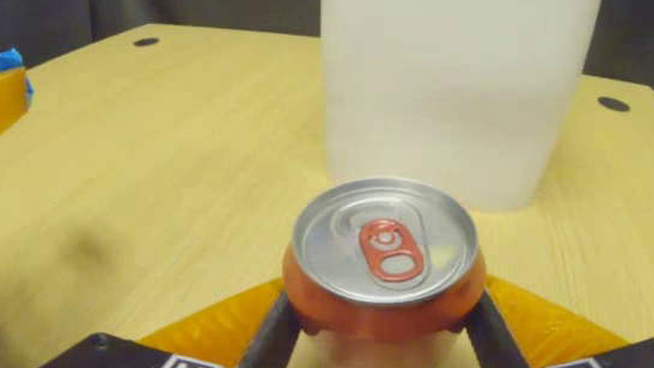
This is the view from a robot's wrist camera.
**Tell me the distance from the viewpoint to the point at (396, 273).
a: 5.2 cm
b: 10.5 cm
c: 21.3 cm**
b: 10.5 cm

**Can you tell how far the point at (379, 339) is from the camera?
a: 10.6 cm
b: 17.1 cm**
a: 10.6 cm

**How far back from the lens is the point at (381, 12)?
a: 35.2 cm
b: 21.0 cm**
b: 21.0 cm

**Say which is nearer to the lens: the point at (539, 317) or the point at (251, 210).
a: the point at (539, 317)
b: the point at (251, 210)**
a: the point at (539, 317)

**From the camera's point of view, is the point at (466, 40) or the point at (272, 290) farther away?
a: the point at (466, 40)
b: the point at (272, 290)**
a: the point at (466, 40)

